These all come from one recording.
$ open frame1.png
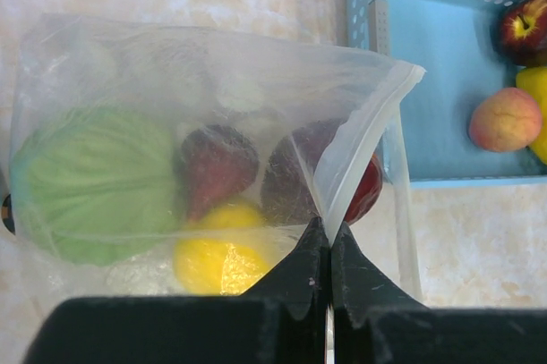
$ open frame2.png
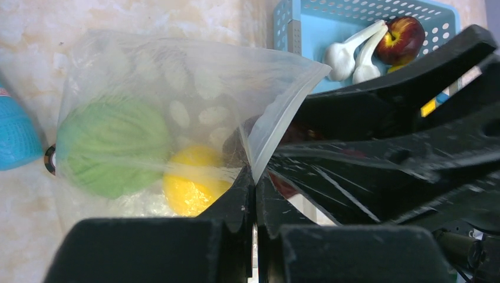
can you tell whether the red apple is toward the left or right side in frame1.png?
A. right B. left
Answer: A.
